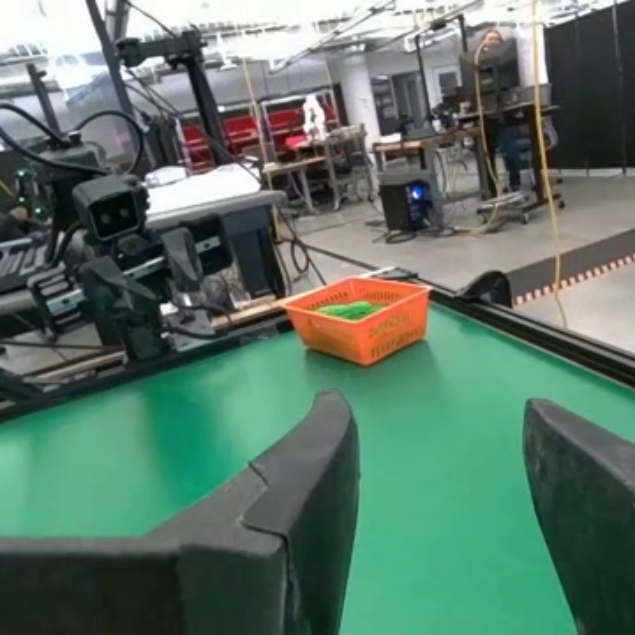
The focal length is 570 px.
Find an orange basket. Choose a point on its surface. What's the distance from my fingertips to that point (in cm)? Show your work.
Where the fingertips would meet: at (446, 417), depth ≈ 10.9 cm
Orange basket: at (366, 341), depth ≈ 60.0 cm
Ahead = object depth - fingertip depth = 60.0 - 10.9 = 49.1 cm
Right of the fingertips ≈ -3.6 cm
Down from the fingertips ≈ 0.3 cm
Total distance = √(ahead² + right² + down²) = √(49.1² + (-3.6)² + 0.3²) = 49.2 cm
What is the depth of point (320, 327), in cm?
64.3
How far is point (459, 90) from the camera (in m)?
4.680
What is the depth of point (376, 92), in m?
5.630
